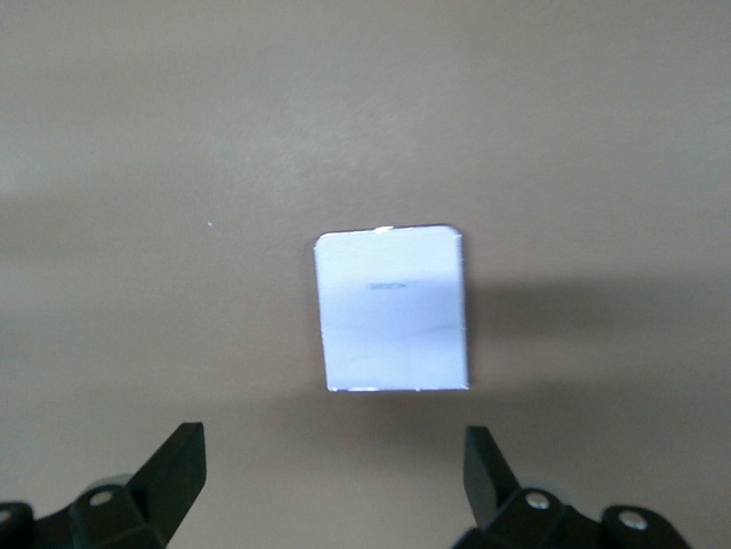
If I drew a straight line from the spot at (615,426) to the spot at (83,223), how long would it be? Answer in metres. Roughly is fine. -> The distance is about 0.32 metres.
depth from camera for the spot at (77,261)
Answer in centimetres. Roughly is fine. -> Estimated at 26 centimetres.
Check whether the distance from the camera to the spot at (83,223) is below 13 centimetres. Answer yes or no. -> no
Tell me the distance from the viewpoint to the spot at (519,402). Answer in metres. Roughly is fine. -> 0.24 metres, roughly.
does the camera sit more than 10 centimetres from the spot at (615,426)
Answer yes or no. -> yes
